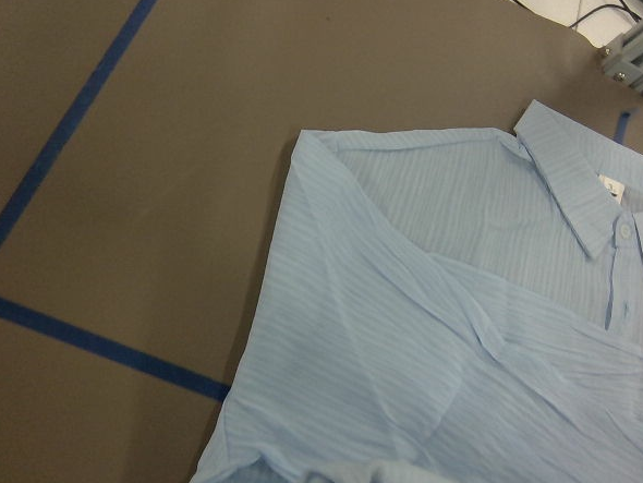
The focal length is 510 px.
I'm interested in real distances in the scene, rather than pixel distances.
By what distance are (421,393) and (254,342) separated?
110 mm

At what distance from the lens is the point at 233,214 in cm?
32.9

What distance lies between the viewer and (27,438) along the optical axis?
261mm

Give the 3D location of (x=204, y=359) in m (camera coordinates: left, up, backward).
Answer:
(0.069, -0.069, -0.298)

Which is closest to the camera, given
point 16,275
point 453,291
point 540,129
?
point 16,275

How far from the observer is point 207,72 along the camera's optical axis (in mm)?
353

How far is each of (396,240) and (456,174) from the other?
77 millimetres

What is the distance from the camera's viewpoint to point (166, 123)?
1.094ft

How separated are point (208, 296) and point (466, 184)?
210 mm

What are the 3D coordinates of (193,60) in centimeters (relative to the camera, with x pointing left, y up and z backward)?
(8.9, 12.5, -35.2)

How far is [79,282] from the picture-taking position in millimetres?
291

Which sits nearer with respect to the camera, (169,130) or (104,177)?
(104,177)

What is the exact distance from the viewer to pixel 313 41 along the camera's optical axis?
15.17 inches

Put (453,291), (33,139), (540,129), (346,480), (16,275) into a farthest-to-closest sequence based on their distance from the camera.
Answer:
(540,129) → (453,291) → (33,139) → (16,275) → (346,480)

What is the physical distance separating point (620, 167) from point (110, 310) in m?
0.42

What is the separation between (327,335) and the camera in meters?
0.32

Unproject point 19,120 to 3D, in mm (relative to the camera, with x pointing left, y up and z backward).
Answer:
(183, 73, -308)

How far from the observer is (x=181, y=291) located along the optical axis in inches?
12.02

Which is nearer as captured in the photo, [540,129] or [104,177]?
[104,177]

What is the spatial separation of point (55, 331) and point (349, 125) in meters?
0.23

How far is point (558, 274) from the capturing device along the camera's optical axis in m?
0.39

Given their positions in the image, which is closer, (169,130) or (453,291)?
(169,130)

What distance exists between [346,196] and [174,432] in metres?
0.18
